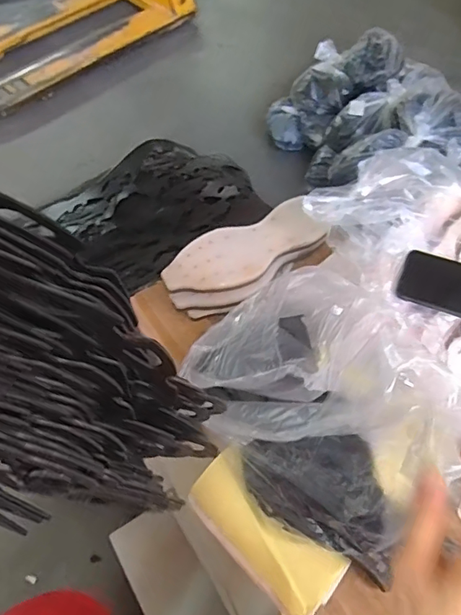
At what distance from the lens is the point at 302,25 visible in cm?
220.5

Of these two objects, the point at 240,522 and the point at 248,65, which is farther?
the point at 248,65

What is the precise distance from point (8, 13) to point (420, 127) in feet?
6.579

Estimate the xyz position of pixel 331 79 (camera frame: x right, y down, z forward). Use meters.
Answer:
(0.367, -0.832, 1.769)

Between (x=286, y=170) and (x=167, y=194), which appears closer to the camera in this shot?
(x=167, y=194)

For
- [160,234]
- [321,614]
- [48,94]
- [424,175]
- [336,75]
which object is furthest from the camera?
[48,94]

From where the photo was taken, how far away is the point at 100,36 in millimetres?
2140

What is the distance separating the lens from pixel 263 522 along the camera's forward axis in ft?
1.933

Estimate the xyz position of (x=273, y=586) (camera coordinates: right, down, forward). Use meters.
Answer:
(0.050, 0.327, 0.568)

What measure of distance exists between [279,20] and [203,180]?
1.334 meters

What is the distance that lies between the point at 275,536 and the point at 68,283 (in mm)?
494

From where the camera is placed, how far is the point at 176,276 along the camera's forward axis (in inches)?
27.94

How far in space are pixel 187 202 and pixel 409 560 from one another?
3.733ft

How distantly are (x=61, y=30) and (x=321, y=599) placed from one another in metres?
2.396

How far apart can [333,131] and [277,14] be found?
90.7 centimetres

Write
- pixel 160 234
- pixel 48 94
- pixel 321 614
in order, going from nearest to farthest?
1. pixel 321 614
2. pixel 160 234
3. pixel 48 94

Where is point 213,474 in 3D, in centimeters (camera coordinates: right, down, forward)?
(-2.2, 21.4, 62.3)

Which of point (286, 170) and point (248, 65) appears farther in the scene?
point (248, 65)

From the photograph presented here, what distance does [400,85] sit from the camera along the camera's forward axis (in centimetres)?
162.3

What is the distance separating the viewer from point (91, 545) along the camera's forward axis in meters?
1.176

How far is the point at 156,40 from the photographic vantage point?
2.199m

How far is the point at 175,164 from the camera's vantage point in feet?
4.522

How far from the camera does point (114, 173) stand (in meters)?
1.405
